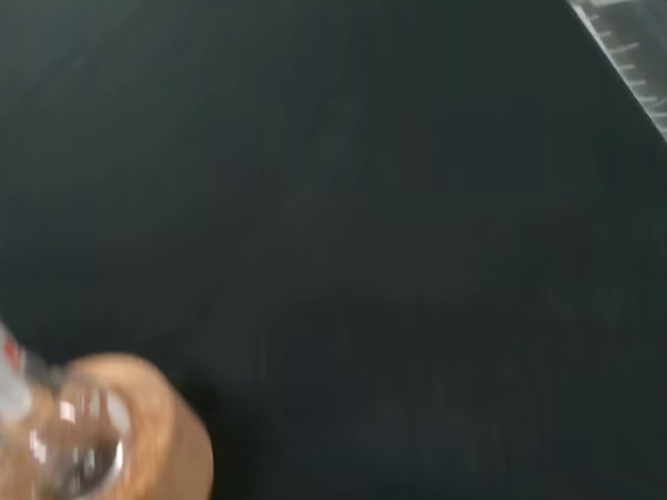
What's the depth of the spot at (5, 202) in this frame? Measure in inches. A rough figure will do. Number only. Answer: 19
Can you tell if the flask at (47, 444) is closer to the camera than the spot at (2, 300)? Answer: yes
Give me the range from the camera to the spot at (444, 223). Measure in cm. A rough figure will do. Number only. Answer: 34
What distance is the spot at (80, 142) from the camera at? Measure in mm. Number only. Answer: 495
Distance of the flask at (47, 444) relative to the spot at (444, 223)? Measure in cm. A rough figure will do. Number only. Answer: 17
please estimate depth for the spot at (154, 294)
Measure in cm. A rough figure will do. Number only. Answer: 37
